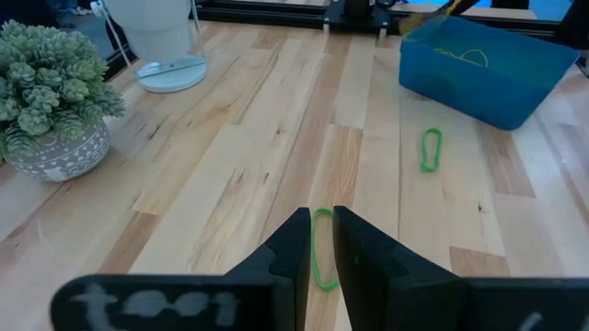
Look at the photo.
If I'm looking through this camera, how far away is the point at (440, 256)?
About 25.3cm.
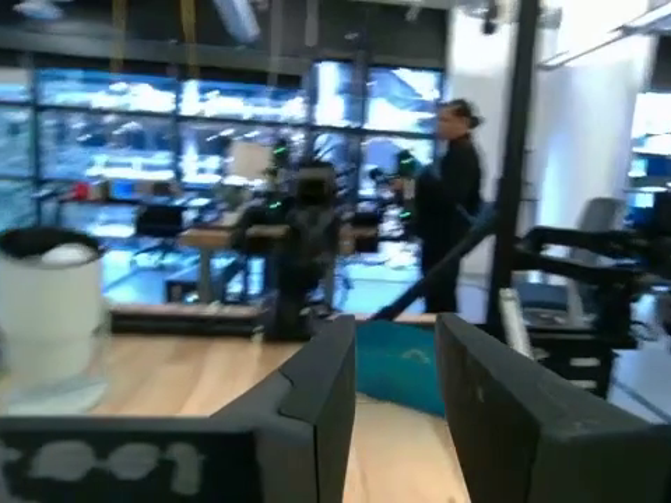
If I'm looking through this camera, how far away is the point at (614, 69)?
About 351.0cm.
